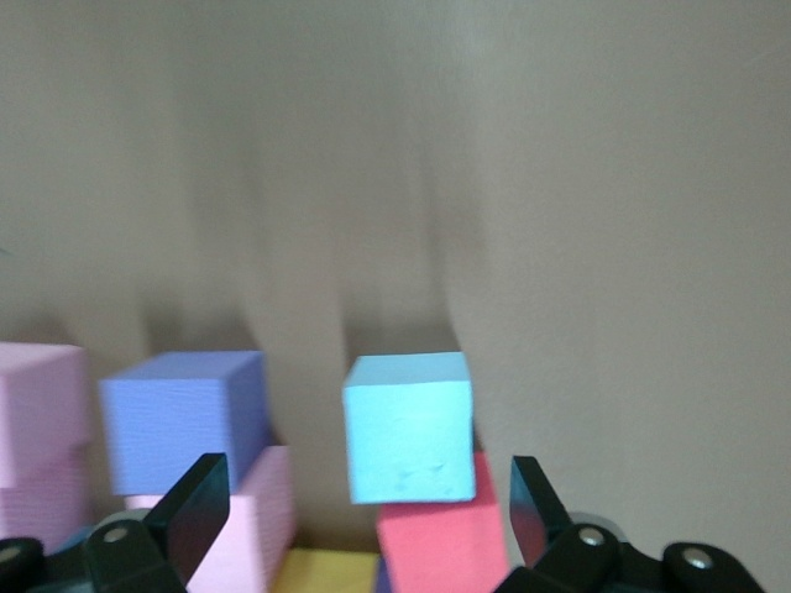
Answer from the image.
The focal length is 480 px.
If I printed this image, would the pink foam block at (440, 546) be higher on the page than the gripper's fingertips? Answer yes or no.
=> no
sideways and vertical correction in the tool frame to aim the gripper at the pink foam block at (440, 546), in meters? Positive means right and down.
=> (0.030, 0.063)
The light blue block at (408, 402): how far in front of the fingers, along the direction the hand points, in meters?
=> 0.064
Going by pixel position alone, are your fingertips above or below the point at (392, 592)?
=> above
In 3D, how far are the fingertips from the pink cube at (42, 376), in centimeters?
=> 21.7
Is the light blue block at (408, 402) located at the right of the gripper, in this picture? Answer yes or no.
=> yes
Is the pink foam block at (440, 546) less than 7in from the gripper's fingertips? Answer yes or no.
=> yes
